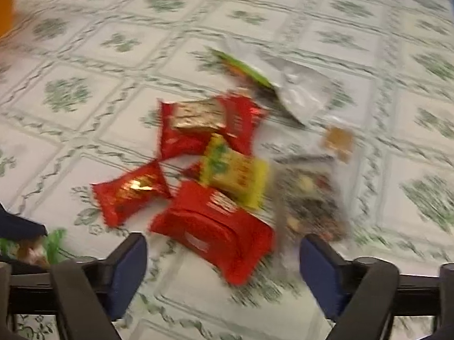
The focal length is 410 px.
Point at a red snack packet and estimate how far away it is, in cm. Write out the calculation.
Location: (119, 197)
Edges: (100, 207), (166, 181)
Size in pixels = sqrt((166 - 100)**2 + (207 - 181)**2) = 71 px
Real size ~ 4.3 cm
Distance from the camera = focal length * real size / size in pixels = 410 * 4.3 / 71 = 24.8 cm
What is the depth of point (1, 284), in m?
0.075
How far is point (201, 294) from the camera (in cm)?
20.3
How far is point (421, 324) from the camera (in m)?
0.179
